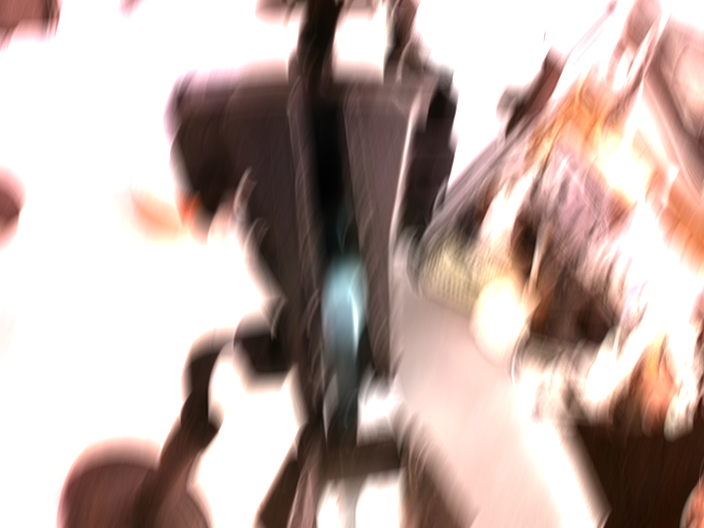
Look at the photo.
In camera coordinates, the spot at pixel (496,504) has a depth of 0.420 m.
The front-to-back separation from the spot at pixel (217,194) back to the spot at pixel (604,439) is 0.682 m.
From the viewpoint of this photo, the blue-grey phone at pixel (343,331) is 0.079 m away.
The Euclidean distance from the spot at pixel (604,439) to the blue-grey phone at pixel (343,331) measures 1.095 m.
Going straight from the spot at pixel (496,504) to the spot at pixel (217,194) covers 0.505 m.
